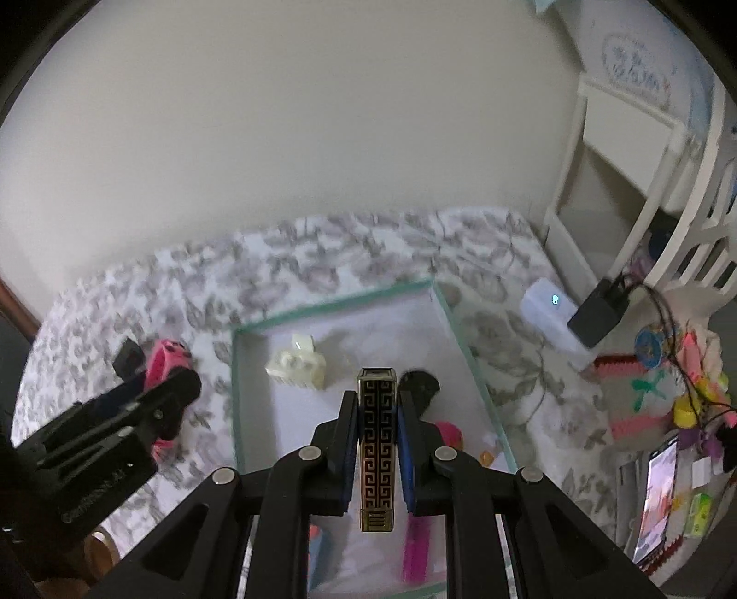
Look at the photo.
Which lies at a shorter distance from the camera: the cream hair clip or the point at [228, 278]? cream hair clip
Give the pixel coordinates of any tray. [332, 304]
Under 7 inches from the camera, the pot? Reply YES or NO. Pot not found.
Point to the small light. [548, 313]
